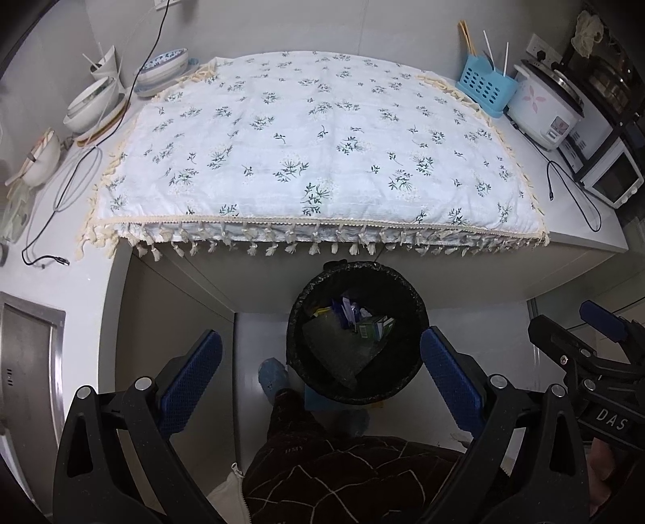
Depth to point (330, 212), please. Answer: 30.0 centimeters
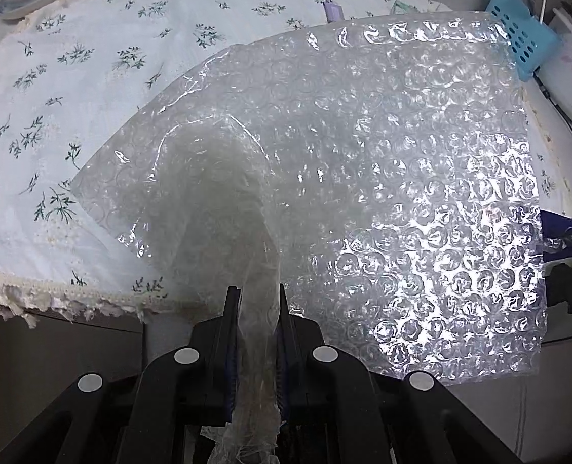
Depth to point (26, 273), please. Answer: 15.4 centimeters
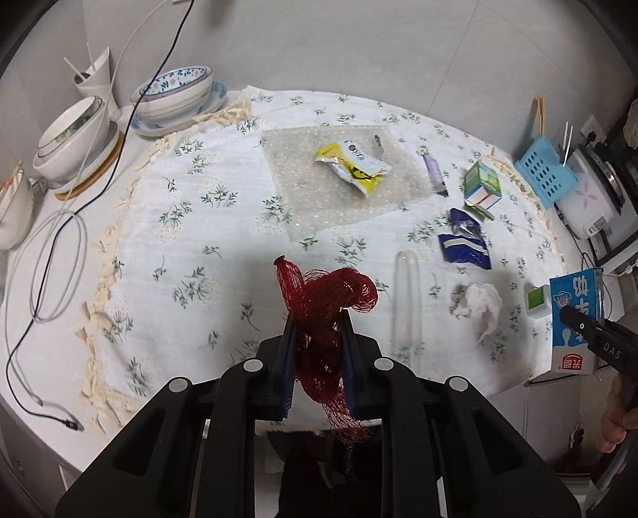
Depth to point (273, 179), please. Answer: 30.6 centimeters
